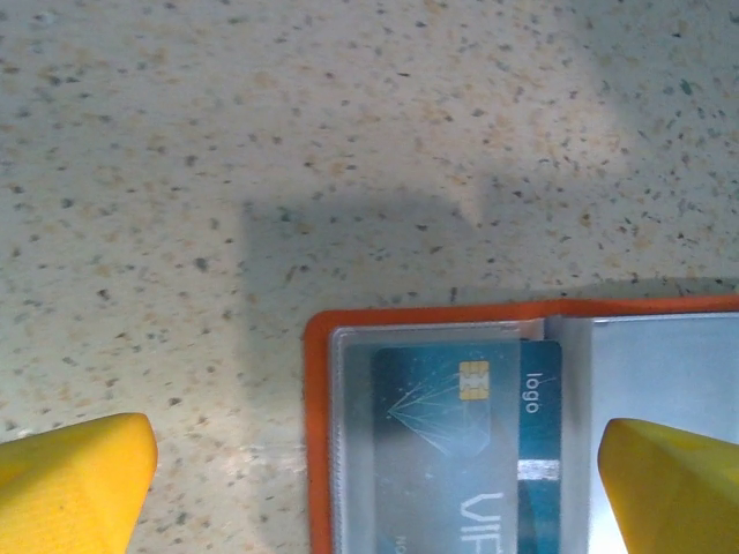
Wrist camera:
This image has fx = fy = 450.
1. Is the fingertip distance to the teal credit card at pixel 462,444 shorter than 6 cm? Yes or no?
Yes
